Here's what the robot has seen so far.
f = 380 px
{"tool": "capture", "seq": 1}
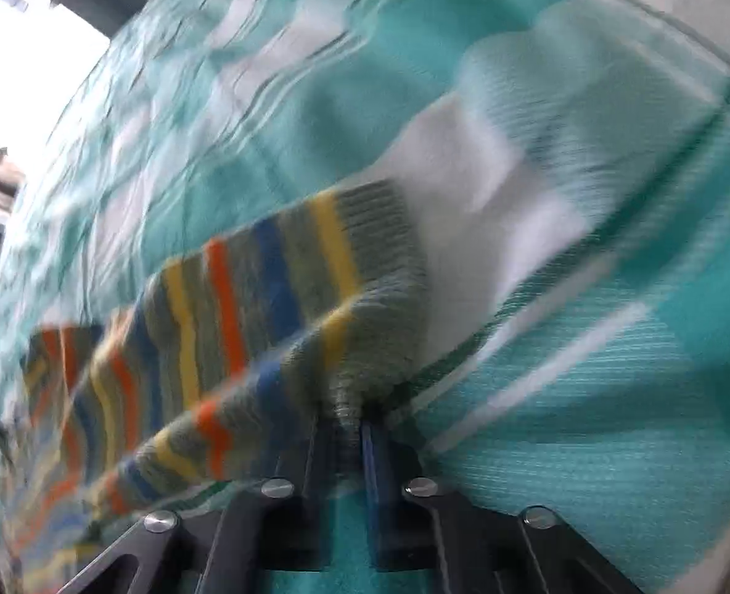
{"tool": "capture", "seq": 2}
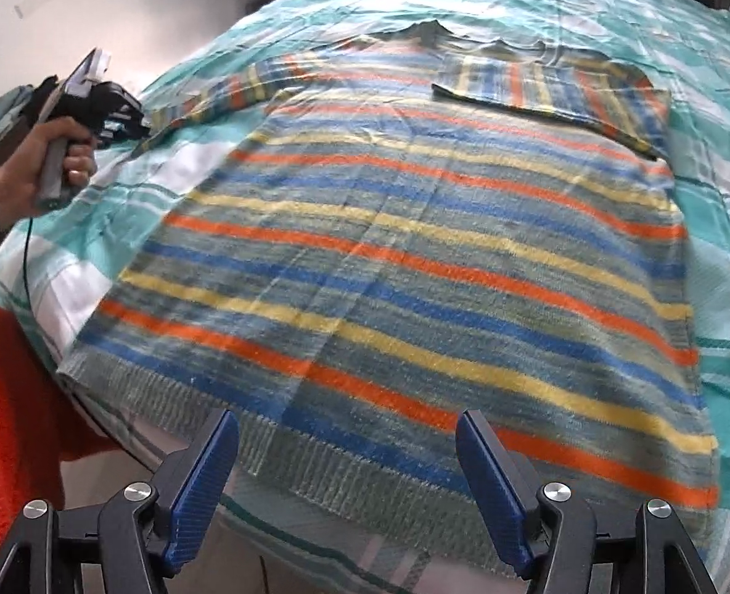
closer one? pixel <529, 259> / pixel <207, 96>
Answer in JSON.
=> {"estimate": "pixel <529, 259>"}
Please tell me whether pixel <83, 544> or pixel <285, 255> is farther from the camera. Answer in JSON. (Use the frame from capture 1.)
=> {"estimate": "pixel <83, 544>"}
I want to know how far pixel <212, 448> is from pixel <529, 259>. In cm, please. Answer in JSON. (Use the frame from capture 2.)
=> {"estimate_cm": 17.4}
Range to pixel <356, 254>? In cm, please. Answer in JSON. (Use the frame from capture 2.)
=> {"estimate_cm": 20.7}
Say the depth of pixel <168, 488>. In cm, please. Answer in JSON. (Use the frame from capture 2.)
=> {"estimate_cm": 7.2}
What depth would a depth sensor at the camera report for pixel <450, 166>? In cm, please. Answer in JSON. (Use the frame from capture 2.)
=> {"estimate_cm": 24.5}
